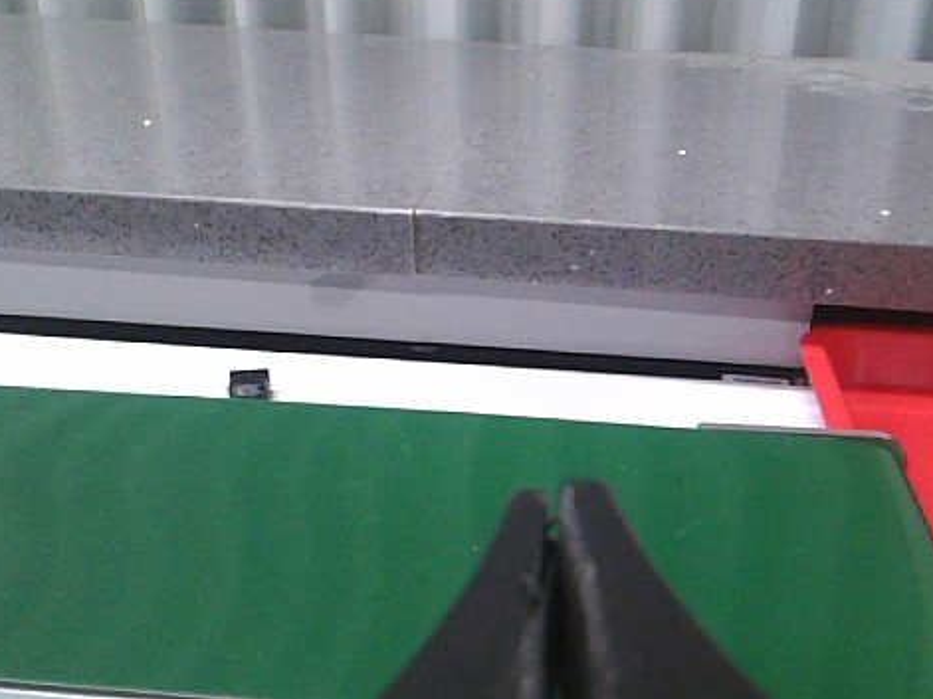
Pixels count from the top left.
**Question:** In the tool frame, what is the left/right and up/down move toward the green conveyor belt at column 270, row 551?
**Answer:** Left: 9.3 centimeters, down: 11.3 centimeters.

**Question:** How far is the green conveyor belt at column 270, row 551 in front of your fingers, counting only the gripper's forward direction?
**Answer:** About 16.3 centimeters.

